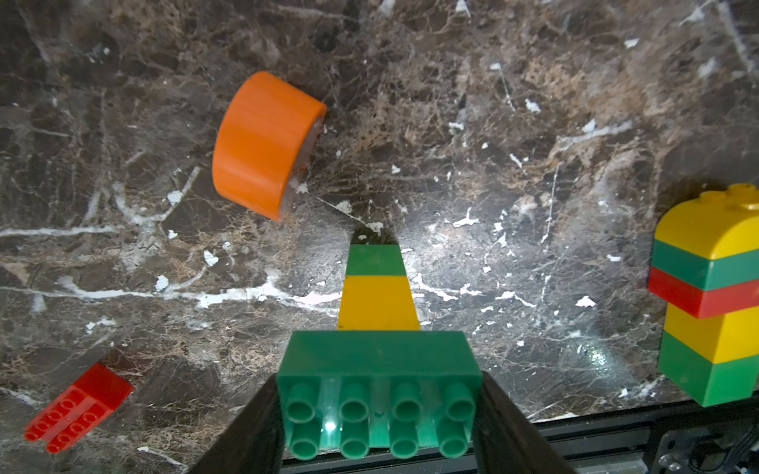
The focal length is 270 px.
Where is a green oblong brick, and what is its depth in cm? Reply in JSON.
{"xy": [378, 260], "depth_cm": 14.6}
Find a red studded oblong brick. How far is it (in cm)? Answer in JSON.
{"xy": [99, 390], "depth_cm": 18.7}
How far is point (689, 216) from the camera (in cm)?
15.6
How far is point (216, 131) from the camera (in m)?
0.144
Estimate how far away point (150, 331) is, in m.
0.187
